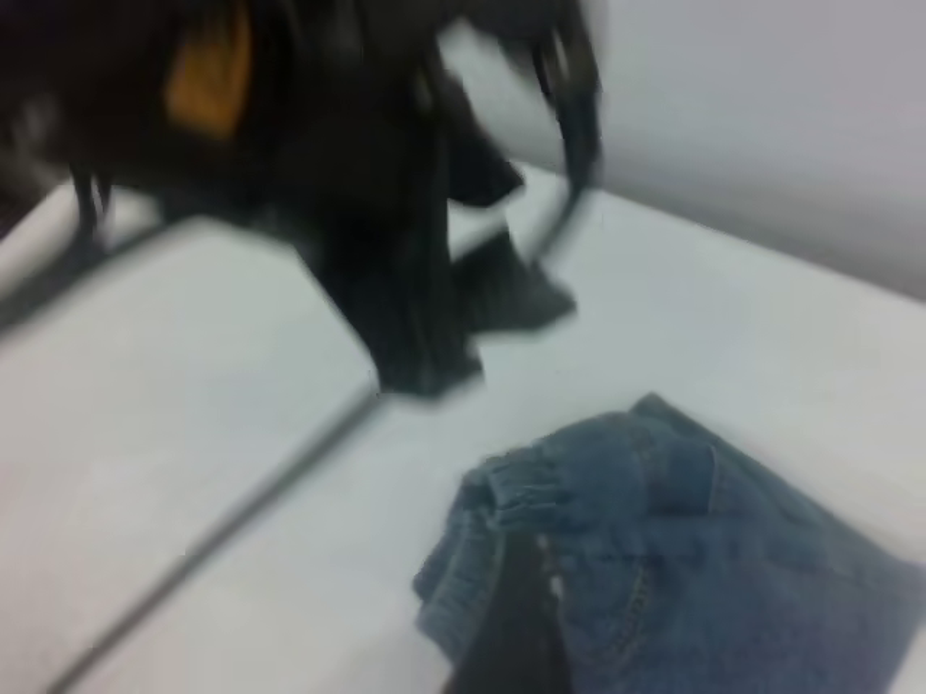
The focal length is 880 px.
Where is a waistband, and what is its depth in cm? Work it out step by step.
Position in the image: (485, 535)
Edges: (418, 624), (549, 462)
Apparent size = sqrt((549 - 418)^2 + (624 - 462)^2) = 208 px
Physical size ≈ 13.1 cm
Depth = focal length * physical size / apparent size = 880 * 13.1 / 208 = 55.4 cm
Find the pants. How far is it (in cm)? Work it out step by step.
Position in the image: (722, 564)
Edges: (437, 544), (874, 544)
Apparent size = 874 - 437 = 437 px
Physical size ≈ 25.2 cm
Depth = focal length * physical size / apparent size = 880 * 25.2 / 437 = 50.7 cm
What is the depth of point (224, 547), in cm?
62.9
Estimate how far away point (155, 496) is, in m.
0.67
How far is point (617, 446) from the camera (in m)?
0.53
